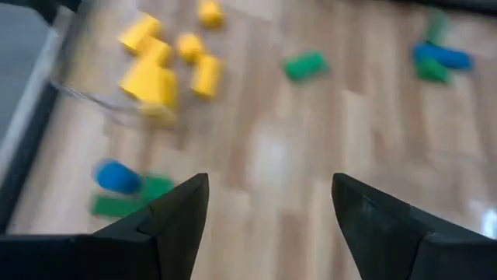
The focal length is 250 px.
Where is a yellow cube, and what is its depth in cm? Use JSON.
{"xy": [190, 46], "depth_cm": 36.2}
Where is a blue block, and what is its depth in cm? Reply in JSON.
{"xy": [116, 178], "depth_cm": 26.1}
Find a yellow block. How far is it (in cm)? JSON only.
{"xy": [145, 28], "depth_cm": 36.6}
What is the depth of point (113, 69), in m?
0.361
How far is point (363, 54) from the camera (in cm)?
41.3
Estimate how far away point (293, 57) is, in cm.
39.8
